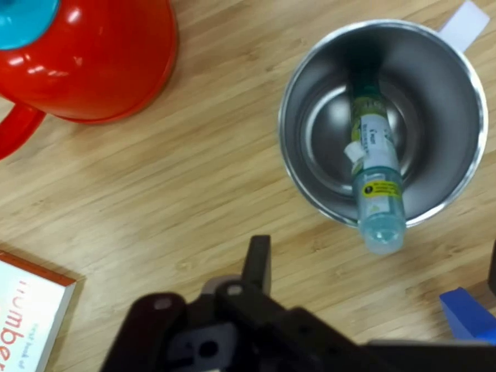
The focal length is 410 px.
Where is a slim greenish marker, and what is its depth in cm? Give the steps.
Position in the image: (379, 177)
Edge pixels: (352, 168), (398, 160)
Span in the image = √((398 - 352)² + (168 - 160)²) = 47 px
Real span ≈ 2.0 cm
Depth = focal length × real span / span in the image = 410 × 2.0 / 47 = 17.4 cm
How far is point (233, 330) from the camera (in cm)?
11.0
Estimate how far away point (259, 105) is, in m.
0.265
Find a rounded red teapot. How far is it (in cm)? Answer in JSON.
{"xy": [114, 66], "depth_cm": 20.9}
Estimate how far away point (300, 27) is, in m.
0.259
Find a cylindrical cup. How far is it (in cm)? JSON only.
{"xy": [446, 122], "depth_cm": 20.5}
